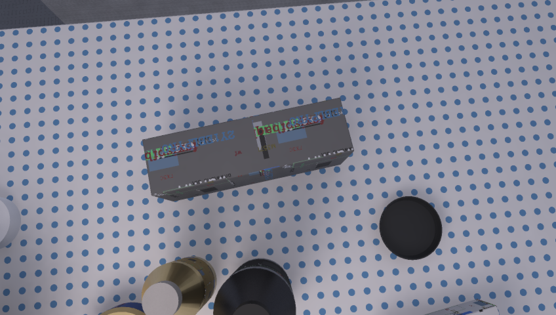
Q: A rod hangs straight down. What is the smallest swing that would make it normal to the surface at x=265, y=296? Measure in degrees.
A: 57
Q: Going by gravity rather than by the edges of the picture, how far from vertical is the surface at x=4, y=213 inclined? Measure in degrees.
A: 89
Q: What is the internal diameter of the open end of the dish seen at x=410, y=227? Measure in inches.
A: 2.7
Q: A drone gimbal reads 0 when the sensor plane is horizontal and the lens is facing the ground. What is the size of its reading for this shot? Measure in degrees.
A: 10
